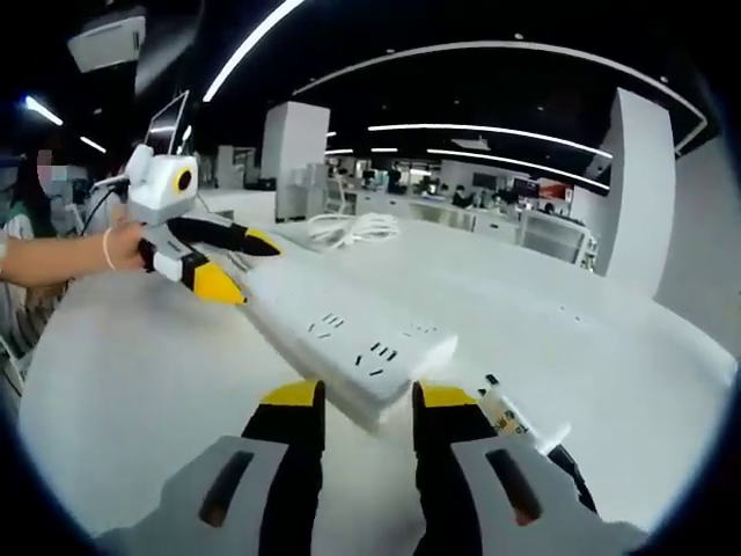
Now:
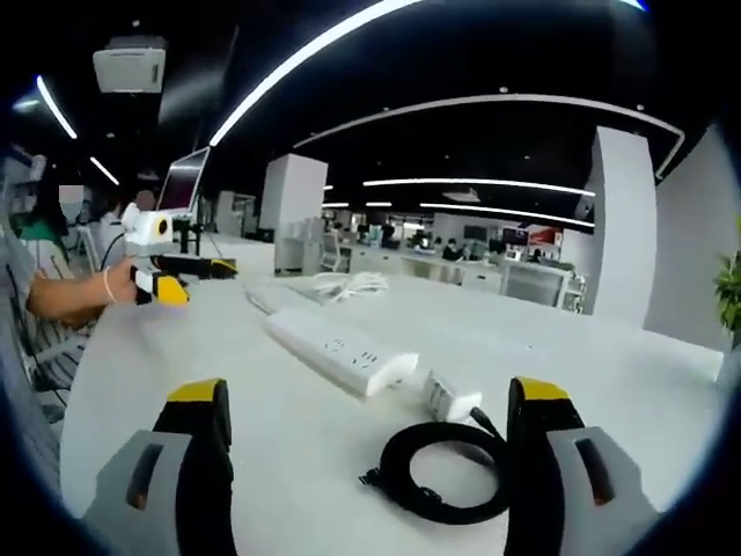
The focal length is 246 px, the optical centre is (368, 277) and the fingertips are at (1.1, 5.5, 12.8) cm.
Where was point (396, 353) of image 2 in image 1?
[427, 344]
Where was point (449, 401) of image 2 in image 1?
[534, 443]
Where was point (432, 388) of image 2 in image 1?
[501, 415]
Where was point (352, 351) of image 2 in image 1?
[355, 340]
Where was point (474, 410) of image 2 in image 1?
[557, 451]
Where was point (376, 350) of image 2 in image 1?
[394, 337]
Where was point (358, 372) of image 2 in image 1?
[365, 381]
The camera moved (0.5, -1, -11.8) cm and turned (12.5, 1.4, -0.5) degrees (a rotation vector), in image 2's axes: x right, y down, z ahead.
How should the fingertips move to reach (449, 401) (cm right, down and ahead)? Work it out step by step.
Match in image 1: (534, 443)
Lens distortion: too large to triangulate
Depth ~ 17.2 cm
Right of the camera ~ 6.6 cm
Down from the camera ~ 10.0 cm
Offset = (right, down, depth) - fingertips = (6.6, 10.0, 17.2) - (1.1, 5.5, 12.8) = (5.5, 4.5, 4.4) cm
Between the fingers? no
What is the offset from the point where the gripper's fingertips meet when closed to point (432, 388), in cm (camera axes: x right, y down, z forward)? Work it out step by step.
Match in image 1: (501, 415)
Lens distortion: too large to triangulate
Depth ~ 19.9 cm
Right of the camera ~ 5.7 cm
Down from the camera ~ 10.0 cm
Offset = (right, down, depth) - fingertips = (5.7, 10.0, 19.9) - (1.1, 5.5, 12.8) = (4.6, 4.5, 7.1) cm
Between the fingers? no
